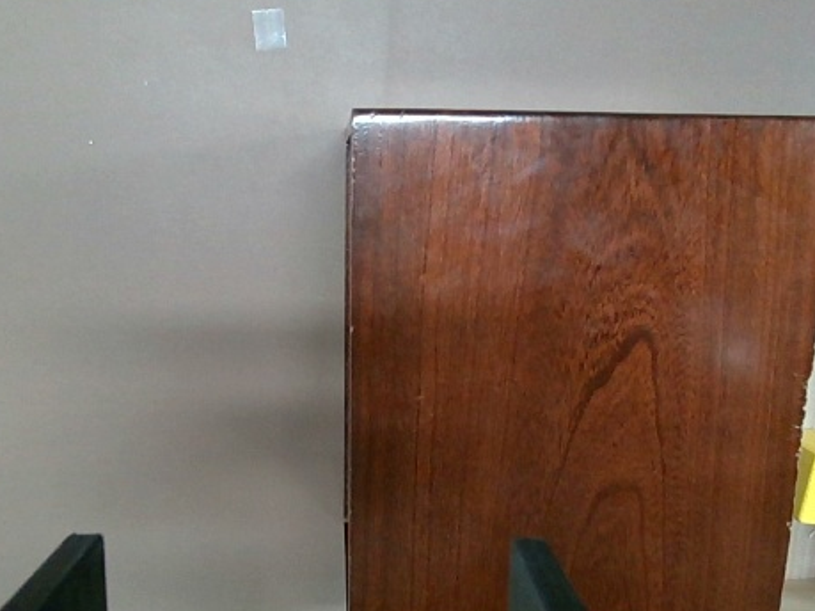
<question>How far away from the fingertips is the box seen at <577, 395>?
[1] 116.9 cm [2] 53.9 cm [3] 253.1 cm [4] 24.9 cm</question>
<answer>4</answer>
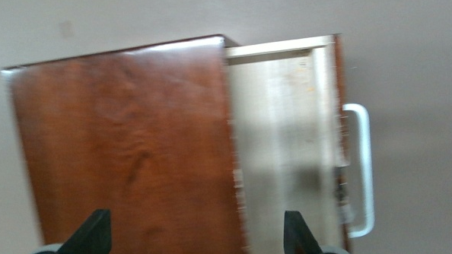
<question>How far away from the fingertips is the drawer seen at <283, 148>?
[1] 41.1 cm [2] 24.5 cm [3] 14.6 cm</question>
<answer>2</answer>
